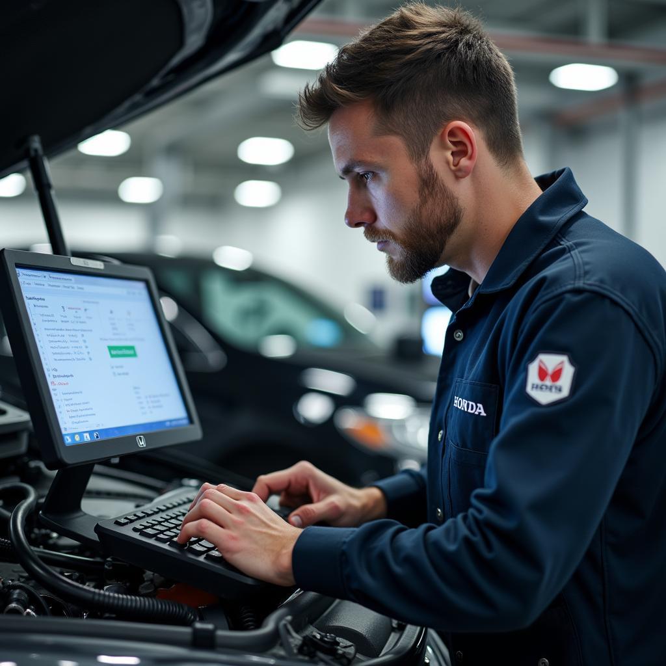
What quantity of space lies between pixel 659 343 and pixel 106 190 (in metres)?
16.1

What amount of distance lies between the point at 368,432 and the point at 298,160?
12035mm

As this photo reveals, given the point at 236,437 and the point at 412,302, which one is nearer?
the point at 236,437

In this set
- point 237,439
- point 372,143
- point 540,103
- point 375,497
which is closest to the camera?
point 372,143

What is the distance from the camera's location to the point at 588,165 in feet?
30.8

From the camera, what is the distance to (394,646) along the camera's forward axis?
1132 millimetres

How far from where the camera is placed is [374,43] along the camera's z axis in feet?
4.26

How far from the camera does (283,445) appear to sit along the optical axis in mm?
3479

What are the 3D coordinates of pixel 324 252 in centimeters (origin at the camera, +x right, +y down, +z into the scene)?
(-15, -145, 1421)

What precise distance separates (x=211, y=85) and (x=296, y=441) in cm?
687

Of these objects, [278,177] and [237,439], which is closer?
[237,439]

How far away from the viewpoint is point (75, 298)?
1.33 m

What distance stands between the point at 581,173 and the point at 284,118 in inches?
160

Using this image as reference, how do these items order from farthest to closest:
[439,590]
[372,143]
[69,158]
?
[69,158]
[372,143]
[439,590]

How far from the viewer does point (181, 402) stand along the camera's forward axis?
154 cm

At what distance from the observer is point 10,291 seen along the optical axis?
118 cm

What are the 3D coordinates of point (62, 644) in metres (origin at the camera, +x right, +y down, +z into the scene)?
(-0.30, 0.34, 0.87)

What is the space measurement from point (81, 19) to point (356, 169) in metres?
0.51

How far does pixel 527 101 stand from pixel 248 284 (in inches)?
229

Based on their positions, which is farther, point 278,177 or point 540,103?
point 278,177

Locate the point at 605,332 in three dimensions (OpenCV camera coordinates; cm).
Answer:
(34, 0, 98)

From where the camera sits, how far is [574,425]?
95cm

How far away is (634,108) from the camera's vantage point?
26.7 feet
